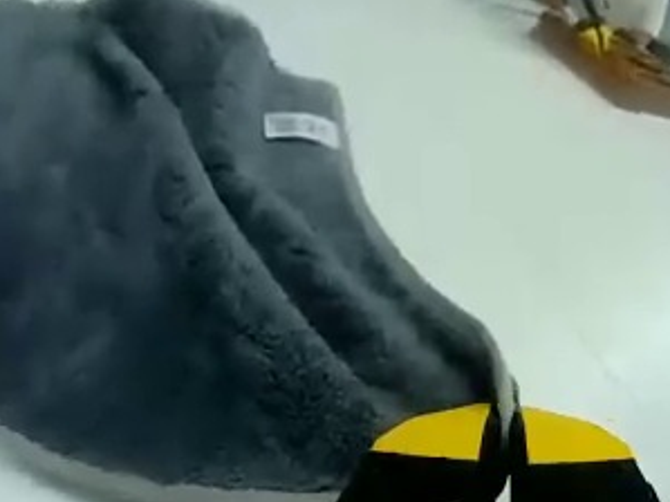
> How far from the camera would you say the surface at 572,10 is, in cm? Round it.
About 63 cm.
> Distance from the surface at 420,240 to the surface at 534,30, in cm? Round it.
About 73 cm.
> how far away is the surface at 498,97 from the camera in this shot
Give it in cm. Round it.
About 46 cm.
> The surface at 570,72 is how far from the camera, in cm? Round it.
About 64 cm.
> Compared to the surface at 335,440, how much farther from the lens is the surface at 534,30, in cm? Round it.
About 64 cm.
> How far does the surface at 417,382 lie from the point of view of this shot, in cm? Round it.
About 15 cm.
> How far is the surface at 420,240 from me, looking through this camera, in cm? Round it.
About 27 cm.
